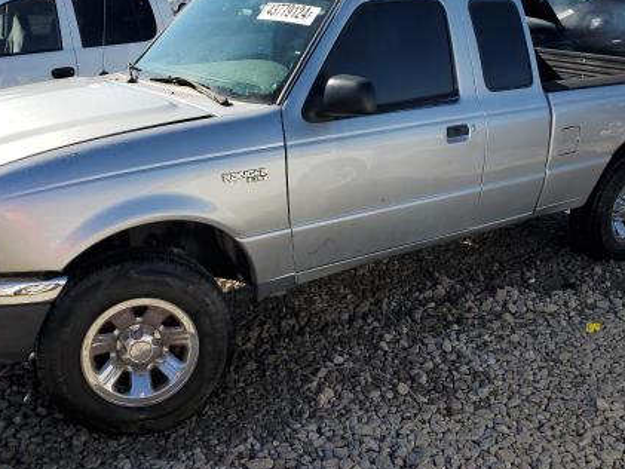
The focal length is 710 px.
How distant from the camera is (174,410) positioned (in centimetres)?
316

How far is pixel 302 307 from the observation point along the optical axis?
14.3 feet

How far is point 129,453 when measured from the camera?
3088 mm

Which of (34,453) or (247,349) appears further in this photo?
(247,349)

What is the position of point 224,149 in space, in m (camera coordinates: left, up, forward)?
(0.38, 0.37, 3.10)

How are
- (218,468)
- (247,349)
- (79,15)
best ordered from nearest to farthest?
(218,468) → (247,349) → (79,15)

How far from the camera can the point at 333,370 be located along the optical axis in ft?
12.2

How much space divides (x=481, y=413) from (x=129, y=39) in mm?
5278

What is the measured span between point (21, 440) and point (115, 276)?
0.89m

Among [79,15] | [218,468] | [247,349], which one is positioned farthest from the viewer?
[79,15]

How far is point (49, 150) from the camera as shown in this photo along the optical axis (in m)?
2.86

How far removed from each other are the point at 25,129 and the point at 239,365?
157 cm

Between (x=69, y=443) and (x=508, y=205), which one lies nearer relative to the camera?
(x=69, y=443)

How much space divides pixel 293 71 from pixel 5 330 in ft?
5.52

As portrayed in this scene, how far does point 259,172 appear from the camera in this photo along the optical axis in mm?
3194

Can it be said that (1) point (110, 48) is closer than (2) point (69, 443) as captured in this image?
No

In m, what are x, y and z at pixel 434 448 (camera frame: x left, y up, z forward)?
(-0.53, -0.93, 3.14)

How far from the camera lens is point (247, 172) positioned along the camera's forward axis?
3163 millimetres

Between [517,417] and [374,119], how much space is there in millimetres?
1577

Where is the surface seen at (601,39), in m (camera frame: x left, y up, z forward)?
(-3.94, 2.66, 9.60)

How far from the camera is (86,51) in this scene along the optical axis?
676cm

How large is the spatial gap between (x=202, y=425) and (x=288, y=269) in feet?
2.69

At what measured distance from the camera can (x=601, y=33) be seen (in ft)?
31.6
